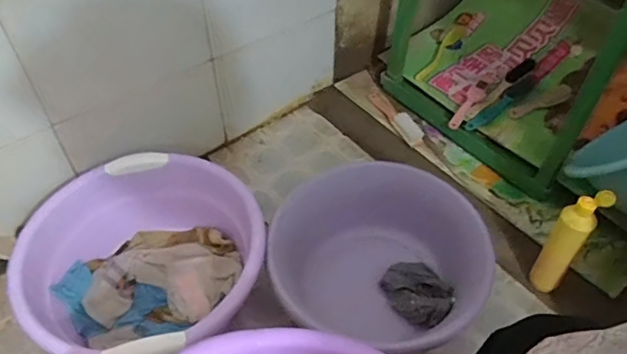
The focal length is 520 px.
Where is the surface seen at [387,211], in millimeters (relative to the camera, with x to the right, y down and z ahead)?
(140, 64, 972)

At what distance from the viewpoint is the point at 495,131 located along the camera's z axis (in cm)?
110.9

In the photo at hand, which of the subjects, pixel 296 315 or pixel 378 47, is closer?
pixel 296 315

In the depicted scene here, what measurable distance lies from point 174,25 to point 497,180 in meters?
0.714

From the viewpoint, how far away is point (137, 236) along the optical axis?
3.265ft

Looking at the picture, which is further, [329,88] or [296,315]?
[329,88]

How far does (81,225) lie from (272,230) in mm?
358

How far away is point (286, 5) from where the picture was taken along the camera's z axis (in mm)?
1137

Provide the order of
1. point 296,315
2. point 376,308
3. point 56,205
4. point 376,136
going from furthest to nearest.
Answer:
1. point 376,136
2. point 376,308
3. point 56,205
4. point 296,315

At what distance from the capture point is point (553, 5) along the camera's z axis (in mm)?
1268

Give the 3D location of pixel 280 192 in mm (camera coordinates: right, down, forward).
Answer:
(-69, 32, 1089)

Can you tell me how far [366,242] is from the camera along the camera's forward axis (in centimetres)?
102.1

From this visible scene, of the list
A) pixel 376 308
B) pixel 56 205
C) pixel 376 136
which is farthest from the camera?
pixel 376 136

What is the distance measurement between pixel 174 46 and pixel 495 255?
724mm

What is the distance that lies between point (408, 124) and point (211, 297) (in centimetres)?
57.8

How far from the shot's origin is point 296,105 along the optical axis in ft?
4.115

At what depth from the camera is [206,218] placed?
3.172 ft

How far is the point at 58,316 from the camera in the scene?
2.689 ft

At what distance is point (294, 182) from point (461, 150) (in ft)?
1.204

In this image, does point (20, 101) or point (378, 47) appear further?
point (378, 47)

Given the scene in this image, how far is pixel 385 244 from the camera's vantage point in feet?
3.323

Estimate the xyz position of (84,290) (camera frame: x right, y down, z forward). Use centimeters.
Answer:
(-39.6, 19.6, 89.3)

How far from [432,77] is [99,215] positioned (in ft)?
2.610
